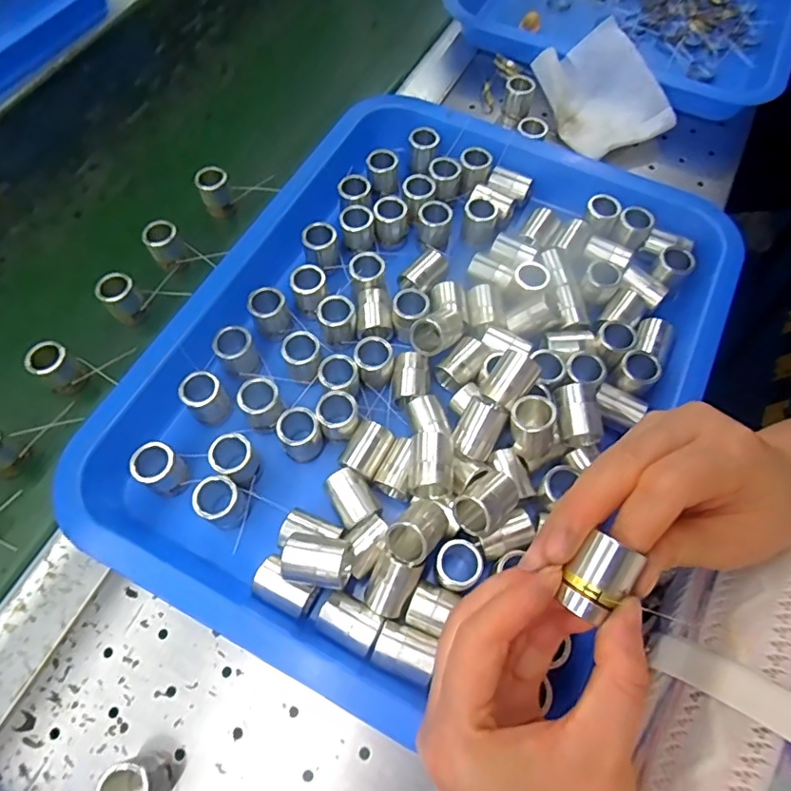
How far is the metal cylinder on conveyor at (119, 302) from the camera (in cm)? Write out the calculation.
Edge pixels: (102, 276), (141, 317)
True size ~ 3.8 cm
Apparent size = sqrt((141 - 102)**2 + (317 - 276)**2) = 57 px
Focal length ~ 540 px
Distance from the camera = focal length * true size / apparent size = 540 * 3.8 / 57 = 36.0 cm
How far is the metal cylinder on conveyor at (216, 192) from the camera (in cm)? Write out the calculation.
Edge pixels: (205, 166), (227, 216)
True size ~ 4.1 cm
Apparent size = sqrt((227 - 205)**2 + (216 - 166)**2) = 55 px
Distance from the camera = focal length * true size / apparent size = 540 * 4.1 / 55 = 40.3 cm
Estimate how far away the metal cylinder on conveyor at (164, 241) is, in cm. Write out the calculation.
Edge pixels: (152, 221), (174, 266)
True size ~ 3.6 cm
Apparent size = sqrt((174 - 152)**2 + (266 - 221)**2) = 50 px
Distance from the camera = focal length * true size / apparent size = 540 * 3.6 / 50 = 38.9 cm
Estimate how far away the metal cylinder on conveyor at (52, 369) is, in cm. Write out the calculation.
Edge pixels: (29, 348), (83, 385)
True size ~ 4.2 cm
Apparent size = sqrt((83 - 29)**2 + (385 - 348)**2) = 65 px
Distance from the camera = focal length * true size / apparent size = 540 * 4.2 / 65 = 34.9 cm
